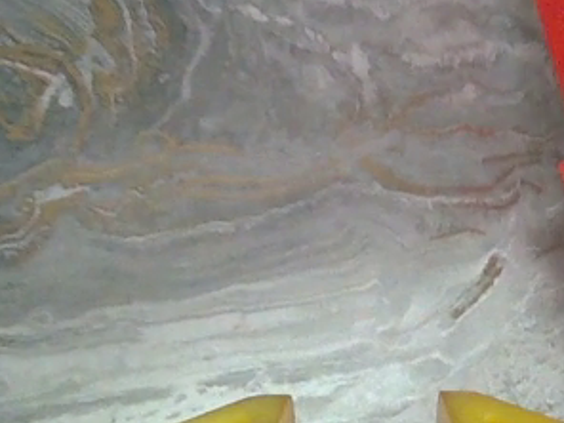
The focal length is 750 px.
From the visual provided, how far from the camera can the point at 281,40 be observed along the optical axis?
7.63 inches

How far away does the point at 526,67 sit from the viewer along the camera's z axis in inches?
8.73

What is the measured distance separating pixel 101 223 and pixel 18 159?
23 mm

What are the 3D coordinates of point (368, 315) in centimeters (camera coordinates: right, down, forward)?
(2.3, 2.7, 19.8)

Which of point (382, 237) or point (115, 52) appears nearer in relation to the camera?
point (115, 52)

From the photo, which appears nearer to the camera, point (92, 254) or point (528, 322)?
point (92, 254)

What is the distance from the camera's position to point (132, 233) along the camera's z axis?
178mm

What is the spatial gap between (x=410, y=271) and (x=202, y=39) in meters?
0.08

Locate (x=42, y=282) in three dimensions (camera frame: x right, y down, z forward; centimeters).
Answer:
(-5.2, 1.5, 17.0)

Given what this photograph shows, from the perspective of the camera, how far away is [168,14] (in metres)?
0.18

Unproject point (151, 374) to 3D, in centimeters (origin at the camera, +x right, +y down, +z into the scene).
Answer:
(-2.9, 3.7, 17.7)

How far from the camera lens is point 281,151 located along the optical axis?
19.2 centimetres

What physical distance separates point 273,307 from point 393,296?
0.03 metres

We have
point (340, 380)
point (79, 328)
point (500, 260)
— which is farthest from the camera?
point (500, 260)

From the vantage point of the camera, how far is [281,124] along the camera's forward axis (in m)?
0.19

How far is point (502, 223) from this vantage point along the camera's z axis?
0.21 m

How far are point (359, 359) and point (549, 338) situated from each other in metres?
0.06

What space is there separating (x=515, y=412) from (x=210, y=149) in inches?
4.63

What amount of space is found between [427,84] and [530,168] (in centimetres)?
4.2

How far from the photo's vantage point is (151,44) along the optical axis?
0.18 meters

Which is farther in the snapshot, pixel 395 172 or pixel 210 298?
pixel 395 172

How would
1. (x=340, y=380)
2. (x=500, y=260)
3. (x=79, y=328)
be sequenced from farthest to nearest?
1. (x=500, y=260)
2. (x=340, y=380)
3. (x=79, y=328)

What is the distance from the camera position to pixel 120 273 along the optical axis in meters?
0.18
